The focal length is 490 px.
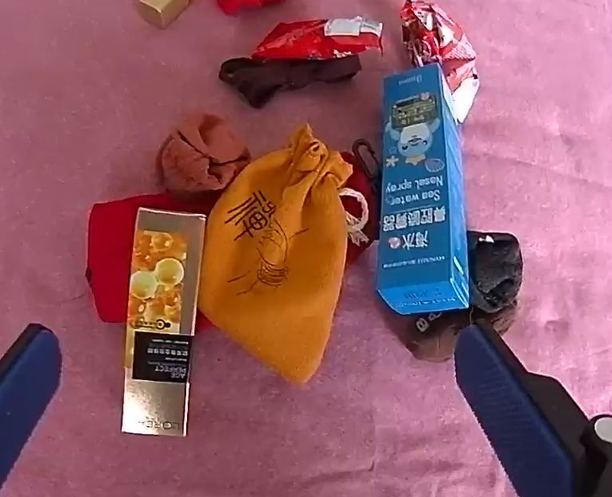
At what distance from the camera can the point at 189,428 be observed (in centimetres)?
28.1

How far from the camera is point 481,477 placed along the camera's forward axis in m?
0.303

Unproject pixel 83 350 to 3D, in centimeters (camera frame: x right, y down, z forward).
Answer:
(-13.9, 6.8, 28.4)

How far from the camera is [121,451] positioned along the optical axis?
267mm

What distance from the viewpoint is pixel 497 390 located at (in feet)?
0.321

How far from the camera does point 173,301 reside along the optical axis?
0.245m

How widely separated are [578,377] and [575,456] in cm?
33.3

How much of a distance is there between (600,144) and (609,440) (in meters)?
0.457

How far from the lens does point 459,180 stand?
32.4 cm

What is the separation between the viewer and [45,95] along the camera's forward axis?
0.335 m

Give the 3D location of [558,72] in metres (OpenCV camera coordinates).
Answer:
(0.274, -0.177, 0.448)

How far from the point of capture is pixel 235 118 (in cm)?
36.0

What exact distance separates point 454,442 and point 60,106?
38.3 cm

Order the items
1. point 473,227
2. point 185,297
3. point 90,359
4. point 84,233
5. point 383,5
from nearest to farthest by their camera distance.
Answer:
point 185,297 < point 90,359 < point 84,233 < point 473,227 < point 383,5

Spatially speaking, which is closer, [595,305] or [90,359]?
[90,359]

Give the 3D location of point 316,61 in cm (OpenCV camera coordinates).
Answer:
(1.0, -14.4, 35.9)

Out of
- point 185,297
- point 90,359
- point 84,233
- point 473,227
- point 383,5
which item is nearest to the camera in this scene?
point 185,297

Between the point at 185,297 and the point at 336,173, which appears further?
the point at 336,173

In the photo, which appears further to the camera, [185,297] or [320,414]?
[320,414]

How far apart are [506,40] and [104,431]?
49.8 cm

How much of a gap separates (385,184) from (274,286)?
0.320 feet

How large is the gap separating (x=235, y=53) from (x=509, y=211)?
26.3 centimetres

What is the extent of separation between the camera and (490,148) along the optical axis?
0.394m
